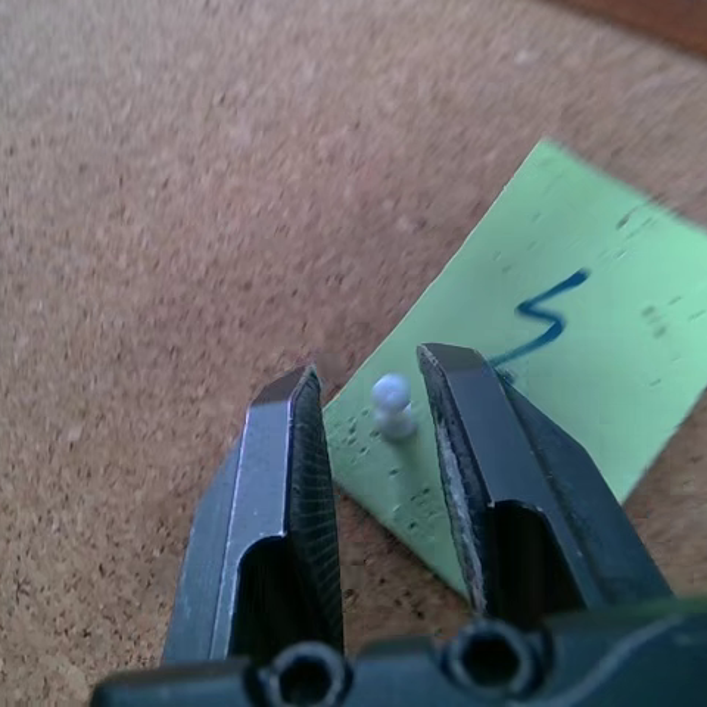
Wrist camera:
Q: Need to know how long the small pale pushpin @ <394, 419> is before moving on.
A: about 1.3 cm
